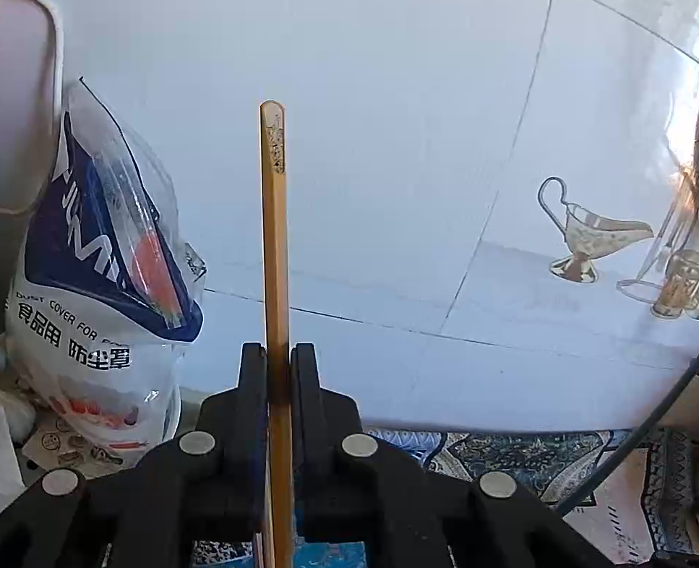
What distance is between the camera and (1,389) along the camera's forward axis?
28.0 centimetres

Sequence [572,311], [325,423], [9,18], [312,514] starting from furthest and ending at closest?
[572,311] > [9,18] > [325,423] > [312,514]

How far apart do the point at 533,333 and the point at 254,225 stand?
262mm

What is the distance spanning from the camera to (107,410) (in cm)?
26.0

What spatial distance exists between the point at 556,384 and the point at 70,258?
43.8cm

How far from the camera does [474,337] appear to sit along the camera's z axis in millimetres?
380

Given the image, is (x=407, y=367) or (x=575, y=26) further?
(x=407, y=367)

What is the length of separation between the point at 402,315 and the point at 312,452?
0.288 metres

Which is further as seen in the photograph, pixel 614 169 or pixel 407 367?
pixel 407 367

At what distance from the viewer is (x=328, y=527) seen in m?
0.070

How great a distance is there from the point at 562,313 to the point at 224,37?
351mm

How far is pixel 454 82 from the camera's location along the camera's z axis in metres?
0.264

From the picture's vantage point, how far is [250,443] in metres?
0.082

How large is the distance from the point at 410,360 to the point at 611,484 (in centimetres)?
36.6

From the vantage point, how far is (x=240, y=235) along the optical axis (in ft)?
1.060

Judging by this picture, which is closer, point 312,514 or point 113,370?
point 312,514

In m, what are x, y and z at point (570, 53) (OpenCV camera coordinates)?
(0.160, -0.152, 0.250)

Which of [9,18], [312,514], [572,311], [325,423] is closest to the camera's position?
[312,514]

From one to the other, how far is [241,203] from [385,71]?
0.138 metres

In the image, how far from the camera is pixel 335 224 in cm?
32.0

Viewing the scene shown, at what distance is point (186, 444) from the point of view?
0.079m

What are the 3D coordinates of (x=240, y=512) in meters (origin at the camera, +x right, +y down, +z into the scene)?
(-0.018, 0.040, 0.069)

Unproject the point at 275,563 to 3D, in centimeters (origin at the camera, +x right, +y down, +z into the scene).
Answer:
(-2.0, 9.1, 12.3)
